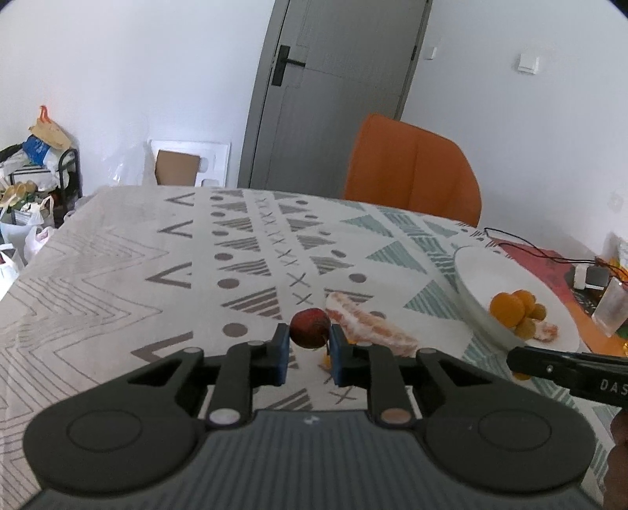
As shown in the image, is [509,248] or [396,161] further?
[396,161]

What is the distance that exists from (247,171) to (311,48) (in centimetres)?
78.5

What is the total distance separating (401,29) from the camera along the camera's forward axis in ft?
4.09

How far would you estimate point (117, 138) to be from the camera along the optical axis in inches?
48.39

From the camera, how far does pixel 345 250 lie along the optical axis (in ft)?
1.11

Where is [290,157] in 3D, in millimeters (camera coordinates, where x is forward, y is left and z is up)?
(1579, 123, 597)

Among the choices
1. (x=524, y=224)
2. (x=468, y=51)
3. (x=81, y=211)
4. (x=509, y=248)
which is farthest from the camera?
(x=468, y=51)

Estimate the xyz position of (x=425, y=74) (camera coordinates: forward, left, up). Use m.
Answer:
(1.321, -0.648, 1.074)

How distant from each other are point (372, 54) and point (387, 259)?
5.075 feet

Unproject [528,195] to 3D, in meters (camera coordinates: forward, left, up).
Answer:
(0.829, -0.786, 0.243)

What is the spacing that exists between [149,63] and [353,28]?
1101mm

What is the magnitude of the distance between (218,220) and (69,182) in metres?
1.54

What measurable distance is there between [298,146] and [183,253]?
1440mm

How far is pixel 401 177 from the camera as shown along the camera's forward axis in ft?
2.48

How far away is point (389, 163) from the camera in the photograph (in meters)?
0.71

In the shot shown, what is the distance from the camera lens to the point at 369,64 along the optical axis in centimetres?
135.7

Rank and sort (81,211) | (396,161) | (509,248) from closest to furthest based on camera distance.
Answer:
1. (81,211)
2. (509,248)
3. (396,161)

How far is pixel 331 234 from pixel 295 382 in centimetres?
21.8

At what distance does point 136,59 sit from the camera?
102.1 centimetres

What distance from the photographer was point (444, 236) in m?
0.46

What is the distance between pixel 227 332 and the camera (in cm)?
20.3

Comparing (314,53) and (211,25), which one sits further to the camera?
(314,53)

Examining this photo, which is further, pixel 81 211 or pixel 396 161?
pixel 396 161
